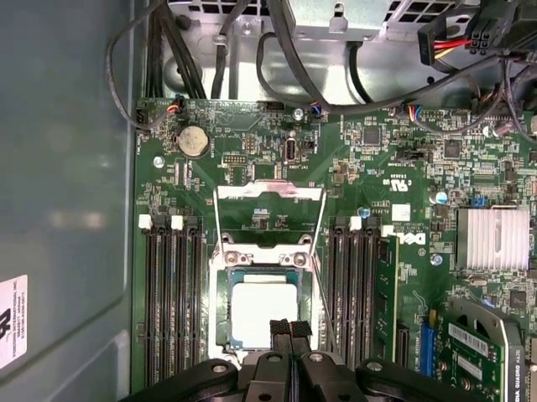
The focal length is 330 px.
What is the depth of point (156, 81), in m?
0.24
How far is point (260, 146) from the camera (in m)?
0.23
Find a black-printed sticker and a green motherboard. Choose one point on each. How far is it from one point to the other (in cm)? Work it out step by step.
Black-printed sticker: at (13, 322), depth ≈ 11.8 cm
Green motherboard: at (252, 167), depth ≈ 22.9 cm
Offset across the image ≈ 10.6 cm
Depth offset = 22.9 − 11.8 = 11.1 cm
Distance = √(offset across the image² + depth offset²) = √(10.6² + 11.1²) = 15.3 cm
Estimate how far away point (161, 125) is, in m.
0.23
